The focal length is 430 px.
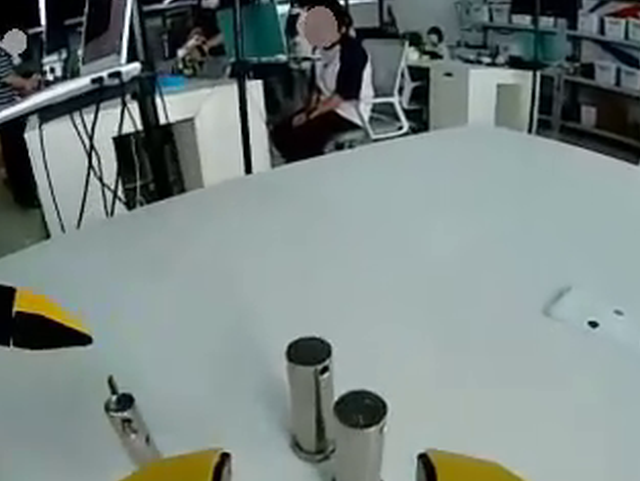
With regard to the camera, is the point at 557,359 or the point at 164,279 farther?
the point at 164,279

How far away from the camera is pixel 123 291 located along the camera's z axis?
0.34m

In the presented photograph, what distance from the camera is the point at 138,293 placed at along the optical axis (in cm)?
33.6

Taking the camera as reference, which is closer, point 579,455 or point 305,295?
point 579,455

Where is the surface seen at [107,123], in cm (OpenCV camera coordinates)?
(-95.4, -54.1, 174.6)

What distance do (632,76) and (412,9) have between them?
3268mm

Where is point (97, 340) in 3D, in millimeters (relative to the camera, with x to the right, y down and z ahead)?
(-162, 72, 279)

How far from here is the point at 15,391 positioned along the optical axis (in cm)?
22.5

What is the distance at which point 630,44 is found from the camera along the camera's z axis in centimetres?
359.0

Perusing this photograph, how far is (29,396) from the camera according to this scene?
0.22 meters

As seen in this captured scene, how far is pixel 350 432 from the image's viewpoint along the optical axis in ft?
0.45

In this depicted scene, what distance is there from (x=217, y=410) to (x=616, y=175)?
72.1 centimetres

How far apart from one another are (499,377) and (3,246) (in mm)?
2873

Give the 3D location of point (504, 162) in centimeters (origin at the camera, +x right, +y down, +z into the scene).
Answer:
(29.4, -12.6, 64.3)

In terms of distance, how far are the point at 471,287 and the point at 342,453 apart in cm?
21.7

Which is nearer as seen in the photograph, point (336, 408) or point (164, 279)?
point (336, 408)

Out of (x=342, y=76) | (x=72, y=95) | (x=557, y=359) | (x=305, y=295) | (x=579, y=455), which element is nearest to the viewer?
(x=579, y=455)

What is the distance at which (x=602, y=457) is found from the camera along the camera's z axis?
17.2cm

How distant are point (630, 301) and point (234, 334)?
32.2 centimetres

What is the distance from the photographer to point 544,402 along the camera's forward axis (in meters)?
0.21

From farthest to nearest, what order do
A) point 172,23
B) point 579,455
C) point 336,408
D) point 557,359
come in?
point 172,23 → point 557,359 → point 579,455 → point 336,408

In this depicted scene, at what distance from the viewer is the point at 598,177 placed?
59.9 centimetres

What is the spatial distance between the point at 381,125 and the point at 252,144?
2.723ft
